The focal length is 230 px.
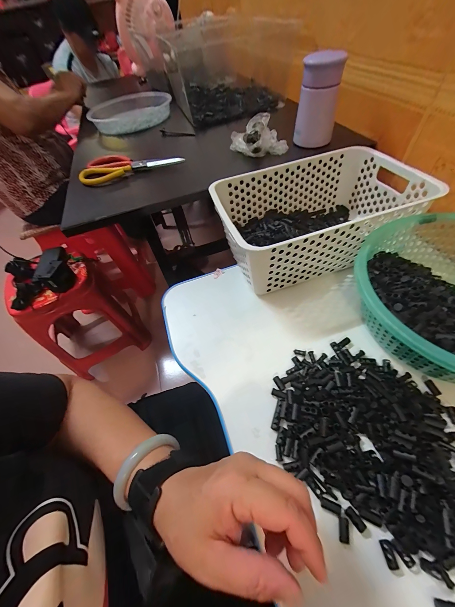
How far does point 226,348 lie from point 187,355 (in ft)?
0.190

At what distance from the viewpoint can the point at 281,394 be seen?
28.5cm

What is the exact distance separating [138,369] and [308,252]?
3.070 feet

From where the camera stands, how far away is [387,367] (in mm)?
295

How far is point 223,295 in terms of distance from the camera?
39.8 centimetres

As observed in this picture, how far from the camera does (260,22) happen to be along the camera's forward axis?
726mm

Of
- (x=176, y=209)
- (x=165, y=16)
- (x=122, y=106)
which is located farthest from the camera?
(x=165, y=16)

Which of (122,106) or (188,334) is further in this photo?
(122,106)

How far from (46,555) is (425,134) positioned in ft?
2.270

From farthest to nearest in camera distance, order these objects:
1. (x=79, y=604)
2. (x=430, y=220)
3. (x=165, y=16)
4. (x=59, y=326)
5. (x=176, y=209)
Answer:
(x=165, y=16), (x=59, y=326), (x=176, y=209), (x=430, y=220), (x=79, y=604)

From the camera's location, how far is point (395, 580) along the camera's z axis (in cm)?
19.6

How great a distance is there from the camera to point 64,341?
3.709 ft

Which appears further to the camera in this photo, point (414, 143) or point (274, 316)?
point (414, 143)

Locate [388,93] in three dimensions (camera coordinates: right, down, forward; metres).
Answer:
(0.289, -0.376, 0.417)

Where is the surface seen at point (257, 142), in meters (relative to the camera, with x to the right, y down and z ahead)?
(0.057, -0.308, 0.446)

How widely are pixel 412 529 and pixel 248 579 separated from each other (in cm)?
16.0

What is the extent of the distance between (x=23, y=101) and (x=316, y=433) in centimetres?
101.9

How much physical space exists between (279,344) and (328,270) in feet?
0.507

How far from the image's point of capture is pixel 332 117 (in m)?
0.456

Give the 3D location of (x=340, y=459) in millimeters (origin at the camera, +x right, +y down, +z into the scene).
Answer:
(115, 158, 236)

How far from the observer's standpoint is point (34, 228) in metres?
0.902

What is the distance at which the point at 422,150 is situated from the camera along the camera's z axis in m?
0.398

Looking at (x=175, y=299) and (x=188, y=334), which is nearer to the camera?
(x=188, y=334)
